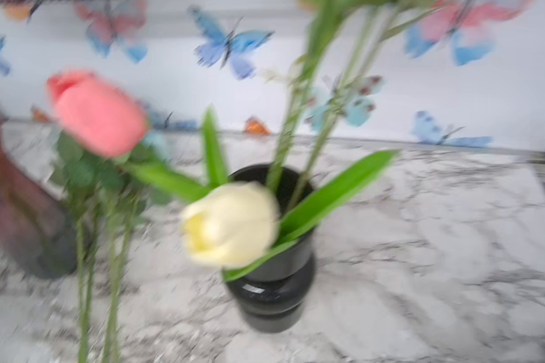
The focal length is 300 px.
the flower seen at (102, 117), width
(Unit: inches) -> 1.2
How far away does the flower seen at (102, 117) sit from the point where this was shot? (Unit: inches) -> 5.6
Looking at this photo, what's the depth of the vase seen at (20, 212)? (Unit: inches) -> 13.9
